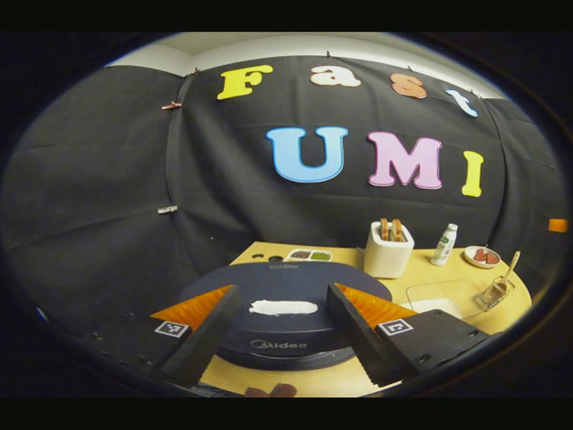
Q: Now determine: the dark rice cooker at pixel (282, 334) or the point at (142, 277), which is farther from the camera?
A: point at (142, 277)
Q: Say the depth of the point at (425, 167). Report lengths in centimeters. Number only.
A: 64.0
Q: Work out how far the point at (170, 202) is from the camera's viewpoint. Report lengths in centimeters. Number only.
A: 88.2
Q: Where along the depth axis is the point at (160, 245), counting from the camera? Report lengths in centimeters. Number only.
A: 83.7
